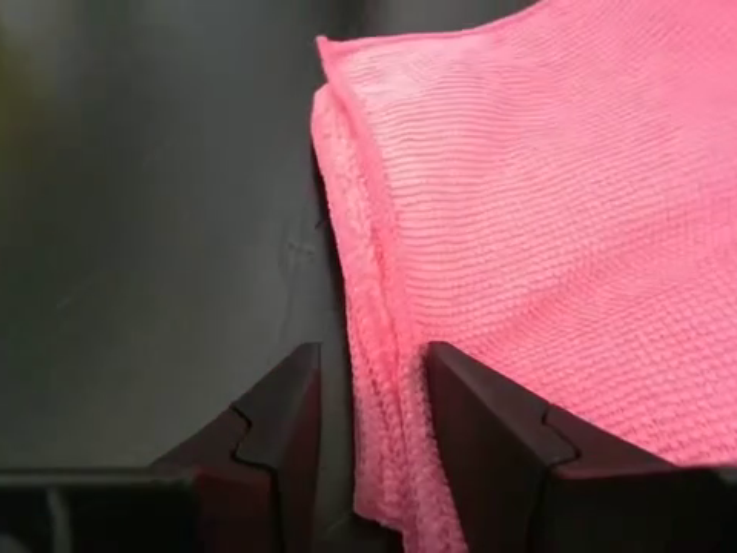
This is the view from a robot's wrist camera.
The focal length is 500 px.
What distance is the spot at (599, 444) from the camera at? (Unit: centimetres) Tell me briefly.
Along the camera's viewing axis, the spot at (599, 444) is 6.5 cm out.

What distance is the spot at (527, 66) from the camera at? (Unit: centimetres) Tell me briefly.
Along the camera's viewing axis, the spot at (527, 66) is 16.0 cm out.

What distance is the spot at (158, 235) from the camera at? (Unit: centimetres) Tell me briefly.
Along the camera's viewing axis, the spot at (158, 235) is 12.6 cm out.

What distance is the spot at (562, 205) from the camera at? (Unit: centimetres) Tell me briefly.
Along the camera's viewing axis, the spot at (562, 205) is 13.4 cm out.

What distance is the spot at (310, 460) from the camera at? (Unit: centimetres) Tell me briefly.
Along the camera's viewing axis, the spot at (310, 460) is 8.5 cm out.

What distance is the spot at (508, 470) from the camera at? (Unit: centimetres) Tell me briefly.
Along the camera's viewing axis, the spot at (508, 470) is 6.9 cm out.

